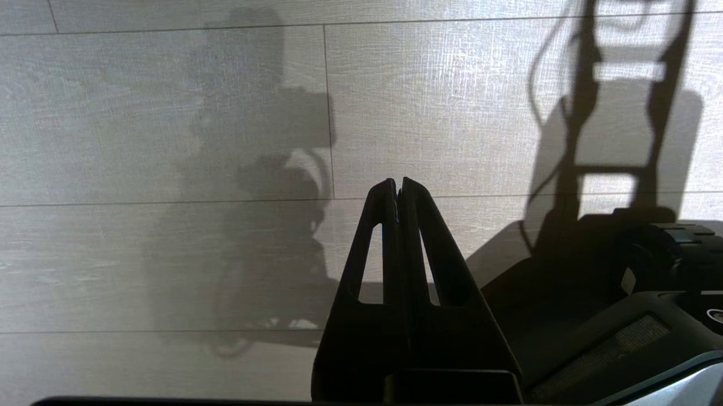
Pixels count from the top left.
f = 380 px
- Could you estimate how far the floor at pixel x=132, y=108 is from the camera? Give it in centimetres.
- The depth is 43.5 centimetres.
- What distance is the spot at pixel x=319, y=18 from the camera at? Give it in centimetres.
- Maybe 39.5 centimetres.
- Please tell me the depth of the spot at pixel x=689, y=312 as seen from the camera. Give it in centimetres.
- 28.8 centimetres or so.
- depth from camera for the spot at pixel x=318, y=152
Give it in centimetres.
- Maybe 44.6 centimetres.
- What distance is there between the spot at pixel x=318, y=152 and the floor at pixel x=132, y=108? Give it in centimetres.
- Just about 21.5 centimetres.
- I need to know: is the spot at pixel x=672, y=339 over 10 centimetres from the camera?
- yes
